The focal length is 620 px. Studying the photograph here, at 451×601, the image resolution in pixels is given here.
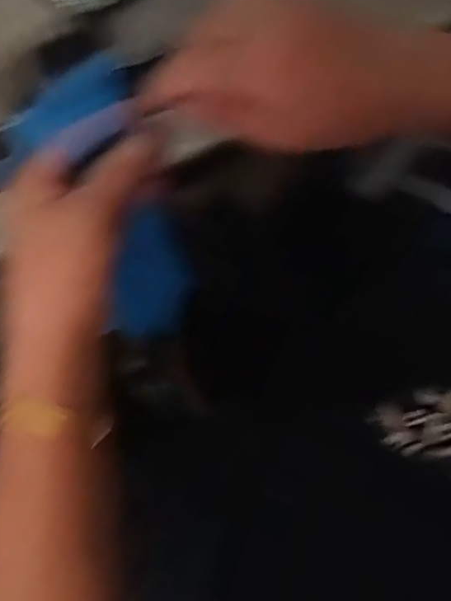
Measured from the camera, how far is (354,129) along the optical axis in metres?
0.311

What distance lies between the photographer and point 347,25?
1.027 feet

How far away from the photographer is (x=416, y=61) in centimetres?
30.9

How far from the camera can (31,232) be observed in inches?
11.12

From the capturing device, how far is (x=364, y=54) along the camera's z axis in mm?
307

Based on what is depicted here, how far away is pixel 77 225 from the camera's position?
0.281 m

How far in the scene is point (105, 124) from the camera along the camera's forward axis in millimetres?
312

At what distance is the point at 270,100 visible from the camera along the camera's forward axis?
301 millimetres

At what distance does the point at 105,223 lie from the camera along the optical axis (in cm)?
28.7
